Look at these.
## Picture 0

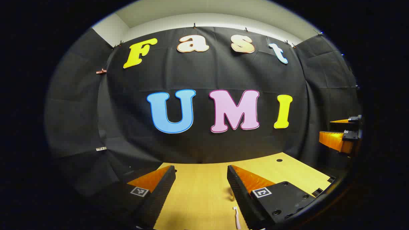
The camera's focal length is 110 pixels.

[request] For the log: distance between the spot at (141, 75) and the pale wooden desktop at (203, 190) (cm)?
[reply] 93.1 cm
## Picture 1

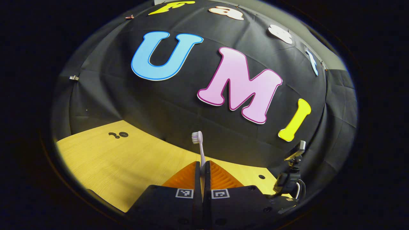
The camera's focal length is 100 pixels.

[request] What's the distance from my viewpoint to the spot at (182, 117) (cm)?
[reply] 43.4 cm
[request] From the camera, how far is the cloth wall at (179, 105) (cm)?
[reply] 41.3 cm
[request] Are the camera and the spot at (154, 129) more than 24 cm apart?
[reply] yes
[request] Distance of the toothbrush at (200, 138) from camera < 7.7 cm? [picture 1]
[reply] no
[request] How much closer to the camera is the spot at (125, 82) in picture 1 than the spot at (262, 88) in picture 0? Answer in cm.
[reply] 29.0 cm
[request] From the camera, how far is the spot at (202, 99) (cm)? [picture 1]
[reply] 39.9 cm
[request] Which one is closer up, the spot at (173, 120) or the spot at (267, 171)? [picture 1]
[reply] the spot at (173, 120)
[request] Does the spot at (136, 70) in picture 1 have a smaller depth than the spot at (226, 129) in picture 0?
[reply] yes
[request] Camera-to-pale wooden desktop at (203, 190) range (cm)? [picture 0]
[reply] 43.1 cm
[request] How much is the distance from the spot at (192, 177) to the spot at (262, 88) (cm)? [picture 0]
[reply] 83.0 cm
